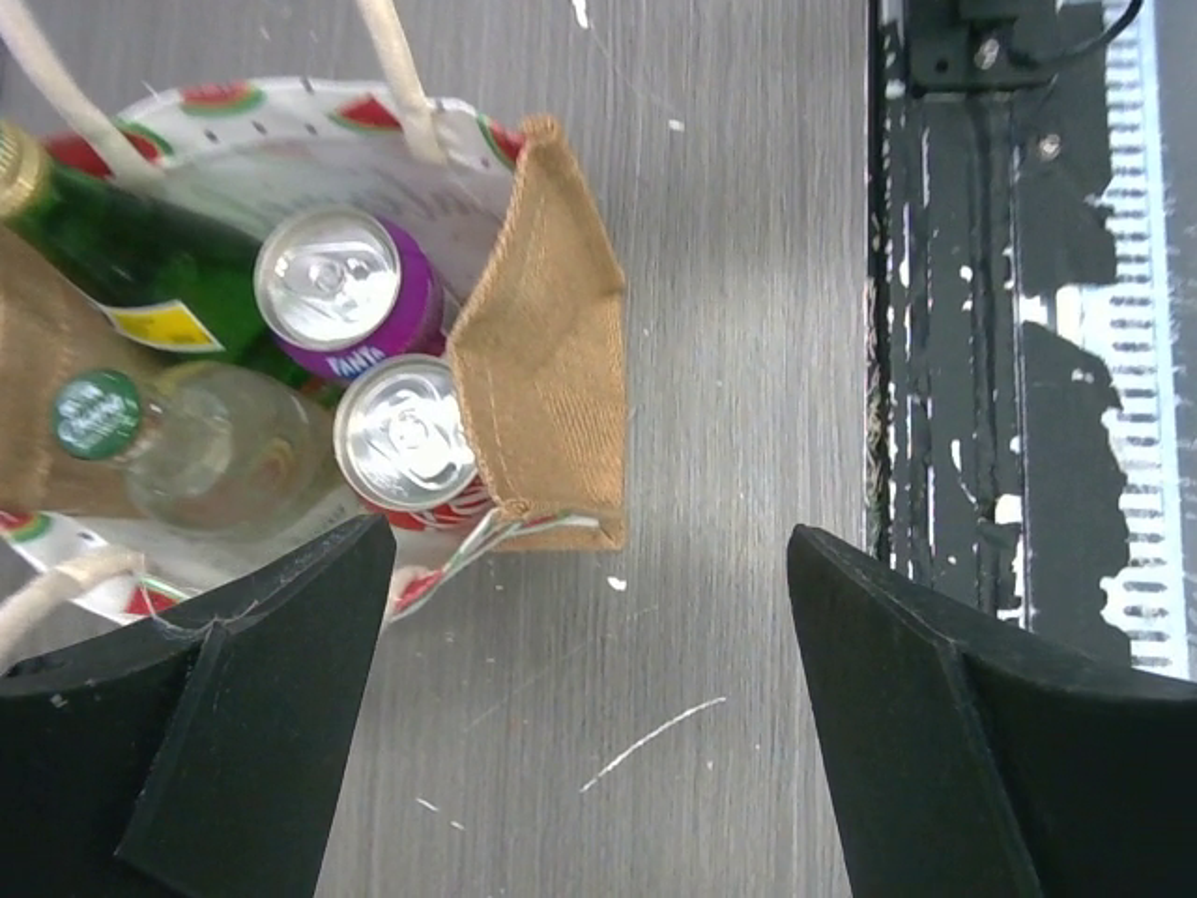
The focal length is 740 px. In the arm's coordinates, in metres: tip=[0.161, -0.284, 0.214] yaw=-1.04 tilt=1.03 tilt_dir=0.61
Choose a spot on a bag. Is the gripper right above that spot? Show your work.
Bag: at (414, 167)
Where the gripper would land: (647, 550)
Gap right in the image ≈ -0.080 m
Gap up in the image ≈ 0.138 m
Image right, in the arm's axes = (cos(yaw), sin(yaw)) = (cos(-1.04), sin(-1.04)) = (0.506, -0.862)
Image up, in the arm's axes = (-sin(yaw), cos(yaw)) = (0.862, 0.506)
Move = gap right × image right + gap up × image up = -0.080 × (0.506, -0.862) + 0.138 × (0.862, 0.506) = (0.078, 0.139) m
Goal = tip + move = (0.161, -0.284) + (0.078, 0.139) = (0.239, -0.145) m
Distance to move = √(0.078² + 0.139²) = 0.159 m
Lined up (within 0.02 m)? 0.159 ≥ 0.02, so no
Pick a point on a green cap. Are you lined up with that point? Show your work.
Green cap: at (98, 406)
Where the gripper would land: (647, 550)
Gap right in the image ≈ -0.142 m
Gap up in the image ≈ 0.035 m
Image right, in the arm's axes = (cos(yaw), sin(yaw)) = (cos(-1.04), sin(-1.04)) = (0.506, -0.862)
Image up, in the arm's axes = (-sin(yaw), cos(yaw)) = (0.862, 0.506)
Move = gap right × image right + gap up × image up = -0.142 × (0.506, -0.862) + 0.035 × (0.862, 0.506) = (-0.042, 0.140) m
Goal = tip + move = (0.161, -0.284) + (-0.042, 0.140) = (0.119, -0.144) m
Distance to move = √((-0.042)² + 0.140²) = 0.146 m
Lined up (within 0.02 m)? 0.146 ≥ 0.02, so no
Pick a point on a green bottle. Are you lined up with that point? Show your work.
Green bottle: at (163, 270)
Where the gripper would land: (647, 550)
Gap right in the image ≈ -0.160 m
Gap up in the image ≈ 0.091 m
Image right, in the arm's axes = (cos(yaw), sin(yaw)) = (cos(-1.04), sin(-1.04)) = (0.506, -0.862)
Image up, in the arm's axes = (-sin(yaw), cos(yaw)) = (0.862, 0.506)
Move = gap right × image right + gap up × image up = -0.160 × (0.506, -0.862) + 0.091 × (0.862, 0.506) = (-0.003, 0.184) m
Goal = tip + move = (0.161, -0.284) + (-0.003, 0.184) = (0.158, -0.100) m
Distance to move = √((-0.003)² + 0.184²) = 0.184 m
Lined up (within 0.02 m)? 0.184 ≥ 0.02, so no
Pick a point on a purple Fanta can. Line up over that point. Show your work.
Purple Fanta can: at (350, 298)
Where the gripper would land: (647, 550)
Gap right in the image ≈ -0.098 m
Gap up in the image ≈ 0.085 m
Image right, in the arm's axes = (cos(yaw), sin(yaw)) = (cos(-1.04), sin(-1.04)) = (0.506, -0.862)
Image up, in the arm's axes = (-sin(yaw), cos(yaw)) = (0.862, 0.506)
Move = gap right × image right + gap up × image up = -0.098 × (0.506, -0.862) + 0.085 × (0.862, 0.506) = (0.024, 0.127) m
Goal = tip + move = (0.161, -0.284) + (0.024, 0.127) = (0.185, -0.157) m
Distance to move = √(0.024² + 0.127²) = 0.129 m
Lined up before the move (within 0.02 m)? 0.129 ≥ 0.02, so no
